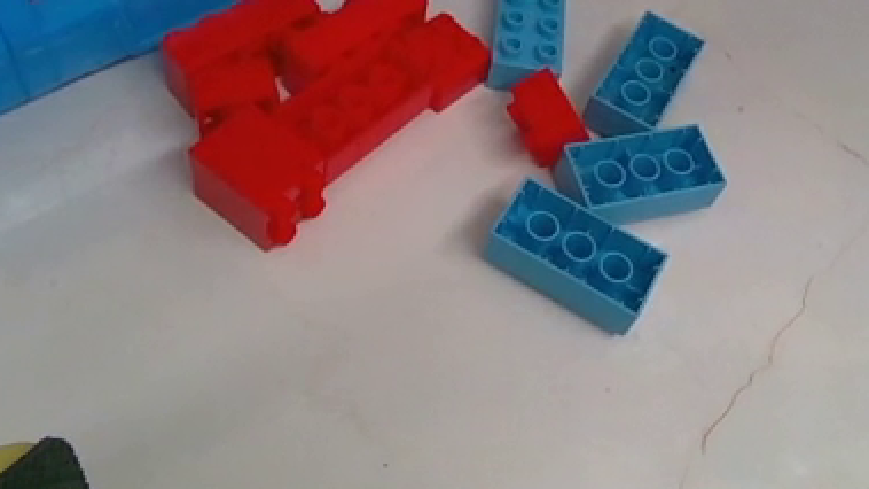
Should the jaws be shifted right to match up with the light blue brick at (636, 92)? True or false? True
How far forward along the approach axis does the light blue brick at (636, 92) sit relative to the gripper's fingertips (inches)? Leave out the unit. 11.9
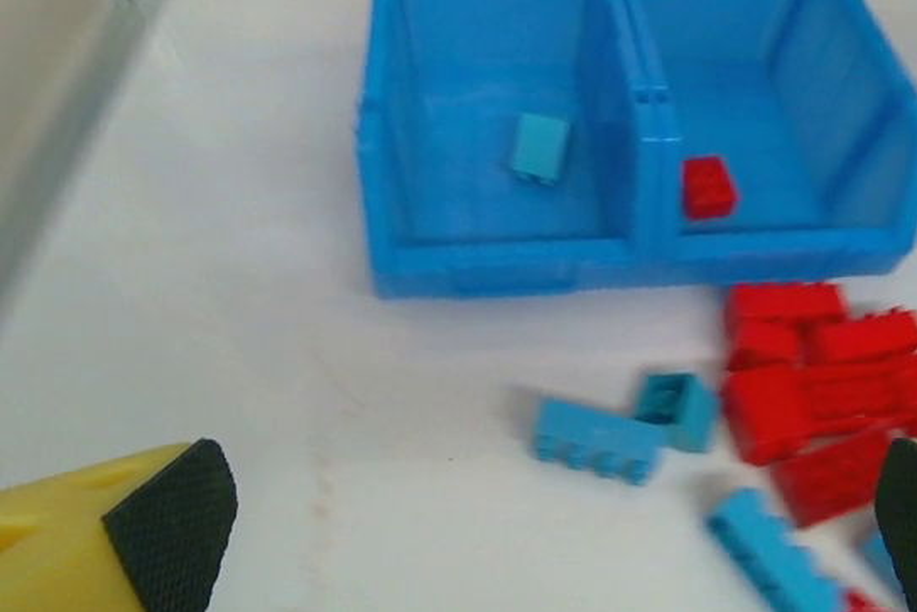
Should the jaws be shifted right to match up with the light blue brick at (804, 599)? True or false? True
How far forward along the approach axis does the light blue brick at (804, 599) sit relative to the gripper's fingertips (inches)? Leave out the unit. 4.8
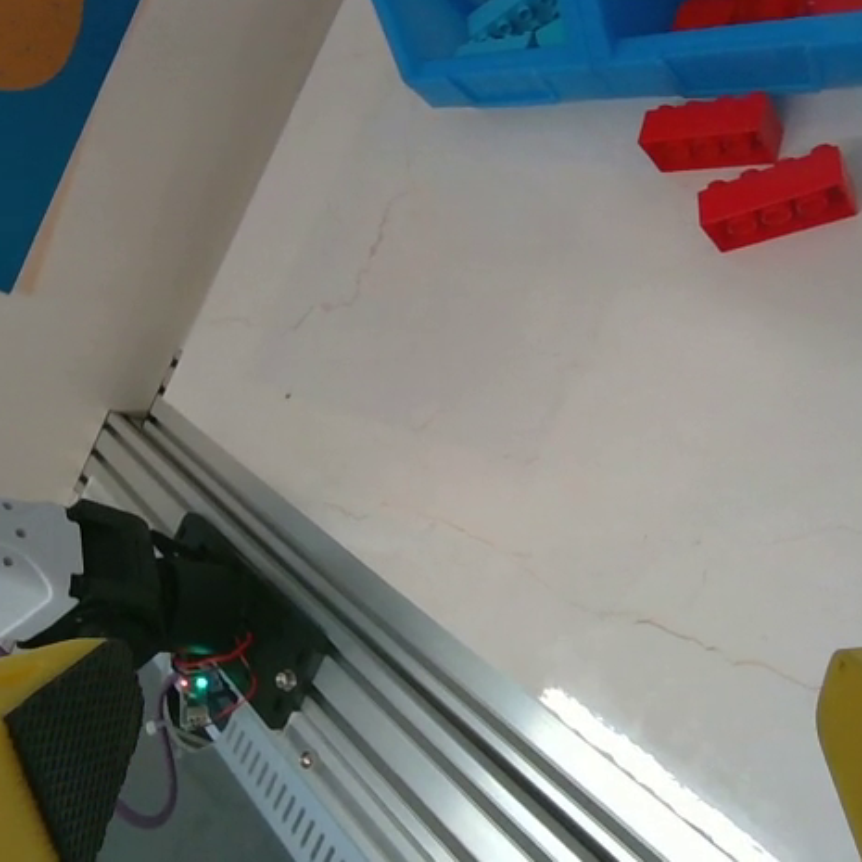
Should the jaws be shifted right to match up with the square red plastic brick at (805, 193)? True or false? True
How far forward along the approach axis does the shallow blue plastic tray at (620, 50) sit relative to the gripper's fingertips (inches)? Leave out the unit. 13.8
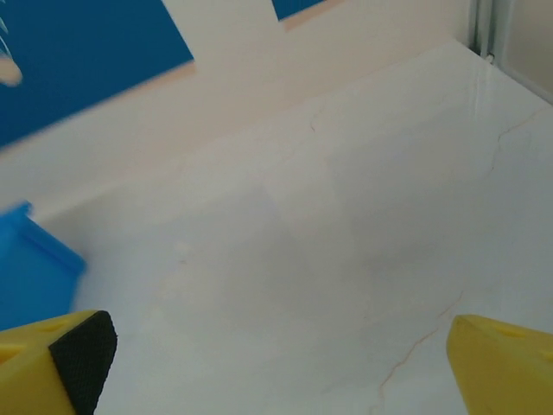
Should the jaws be shifted right to match up with the shallow blue plastic tray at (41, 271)? True or false? False
How far forward along the approach axis does the shallow blue plastic tray sit relative to the gripper's fingertips (inches)? Leave out the unit. 9.6
